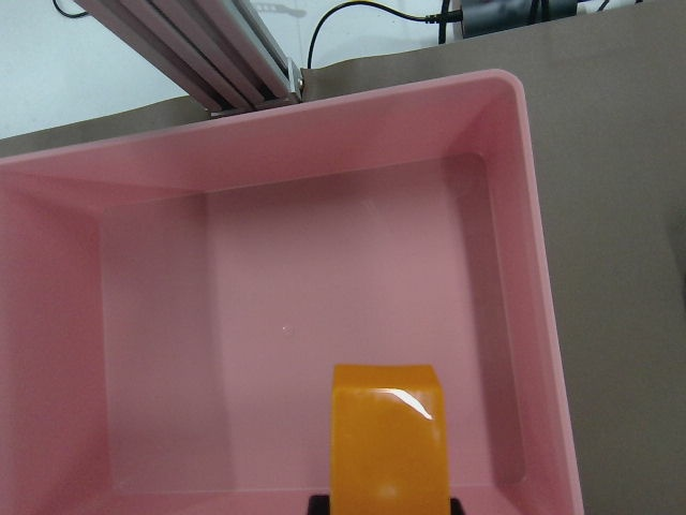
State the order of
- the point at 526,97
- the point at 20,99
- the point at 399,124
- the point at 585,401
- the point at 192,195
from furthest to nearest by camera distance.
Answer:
the point at 20,99 → the point at 192,195 → the point at 526,97 → the point at 585,401 → the point at 399,124

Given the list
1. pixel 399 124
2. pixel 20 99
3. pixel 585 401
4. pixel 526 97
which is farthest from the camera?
pixel 20 99

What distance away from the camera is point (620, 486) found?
0.304 meters

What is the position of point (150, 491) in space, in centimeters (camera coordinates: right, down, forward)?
(-14.3, 17.4, 36.5)

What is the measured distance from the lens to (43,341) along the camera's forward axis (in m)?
0.331

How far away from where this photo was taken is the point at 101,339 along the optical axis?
1.251 feet

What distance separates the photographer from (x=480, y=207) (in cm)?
33.5

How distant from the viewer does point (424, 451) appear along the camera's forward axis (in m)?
0.136

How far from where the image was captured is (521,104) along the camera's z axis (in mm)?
239

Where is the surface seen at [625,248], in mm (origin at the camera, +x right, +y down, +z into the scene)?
(179, -5, 316)

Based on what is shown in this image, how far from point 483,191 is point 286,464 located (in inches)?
9.13

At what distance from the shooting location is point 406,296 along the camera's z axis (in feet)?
1.116

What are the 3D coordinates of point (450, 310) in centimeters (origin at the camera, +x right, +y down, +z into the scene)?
(7.2, 3.7, 33.3)

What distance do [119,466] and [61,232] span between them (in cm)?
17.9

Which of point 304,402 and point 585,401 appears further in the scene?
point 304,402

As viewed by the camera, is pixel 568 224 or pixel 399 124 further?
pixel 568 224

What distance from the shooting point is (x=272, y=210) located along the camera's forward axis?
36.6 cm

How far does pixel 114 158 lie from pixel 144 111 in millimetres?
112

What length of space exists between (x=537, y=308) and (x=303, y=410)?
18.1cm

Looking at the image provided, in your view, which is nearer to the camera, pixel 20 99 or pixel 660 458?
pixel 660 458

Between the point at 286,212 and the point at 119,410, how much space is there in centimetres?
19.7

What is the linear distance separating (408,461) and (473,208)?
23.0 cm

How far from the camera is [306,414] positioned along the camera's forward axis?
0.346 meters
